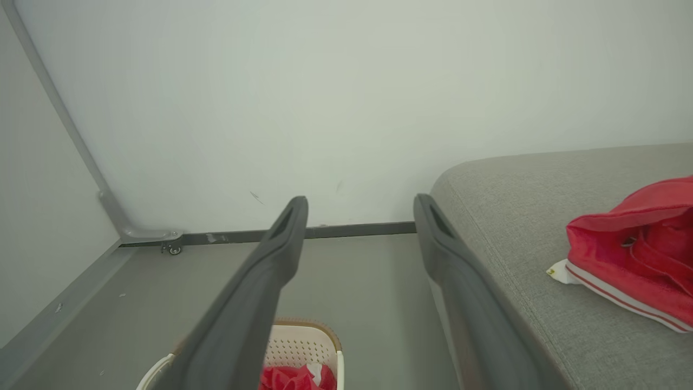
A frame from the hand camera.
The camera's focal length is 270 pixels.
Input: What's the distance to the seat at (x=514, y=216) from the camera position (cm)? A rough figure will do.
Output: about 37 cm
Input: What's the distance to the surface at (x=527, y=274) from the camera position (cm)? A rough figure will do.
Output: about 31 cm
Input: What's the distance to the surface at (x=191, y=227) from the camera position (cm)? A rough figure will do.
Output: about 95 cm
